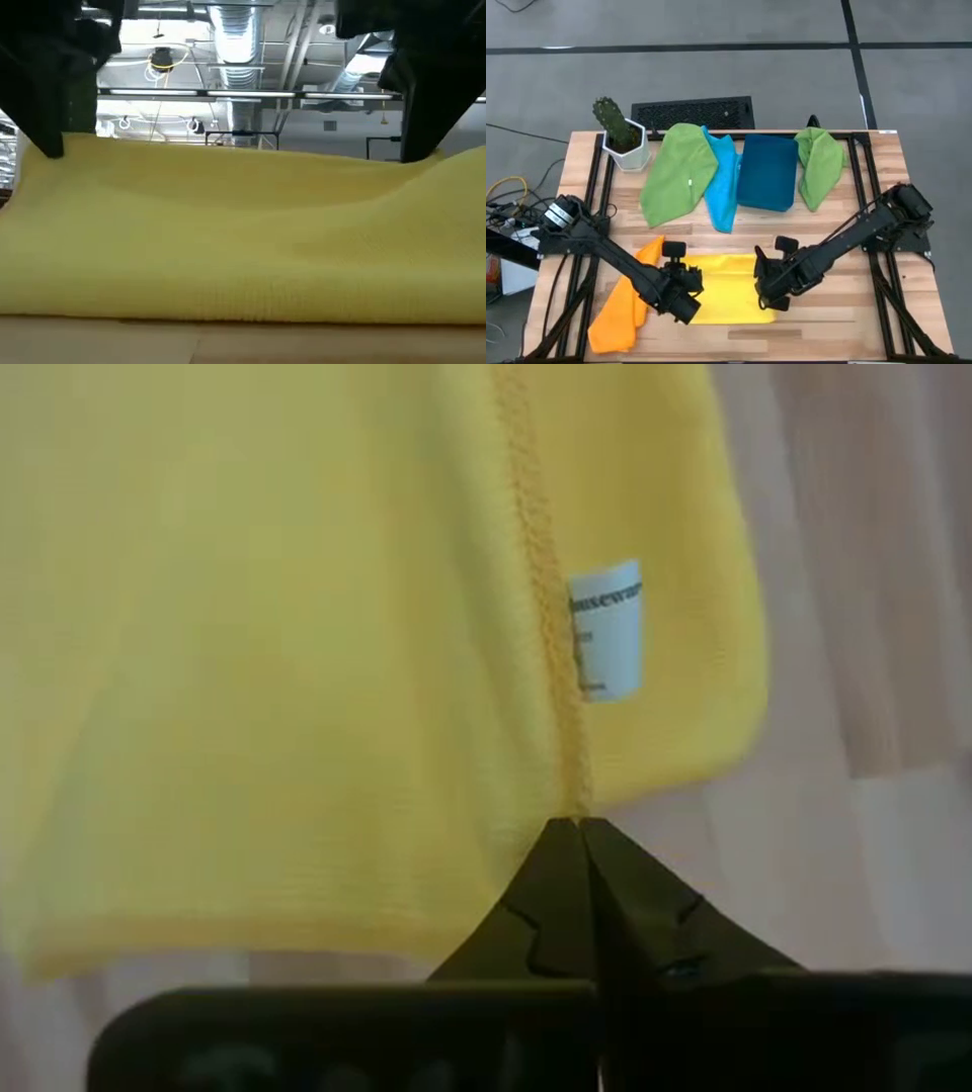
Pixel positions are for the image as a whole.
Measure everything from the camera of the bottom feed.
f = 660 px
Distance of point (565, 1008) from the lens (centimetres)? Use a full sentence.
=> Looking through the camera, point (565, 1008) is about 3.5 centimetres away.
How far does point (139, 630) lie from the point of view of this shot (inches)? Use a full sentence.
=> Seen from the camera, point (139, 630) lies at a depth of 6.1 inches.
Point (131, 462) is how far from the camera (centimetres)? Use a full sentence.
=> Along the camera's viewing axis, point (131, 462) is 15.4 centimetres out.
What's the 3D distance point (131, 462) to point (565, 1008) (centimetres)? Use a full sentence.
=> Measured point to point, point (131, 462) and point (565, 1008) are 16.5 centimetres apart.
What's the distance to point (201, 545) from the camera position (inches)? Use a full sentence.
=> The distance from the camera to point (201, 545) is 6.0 inches.
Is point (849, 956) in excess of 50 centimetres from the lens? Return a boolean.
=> False
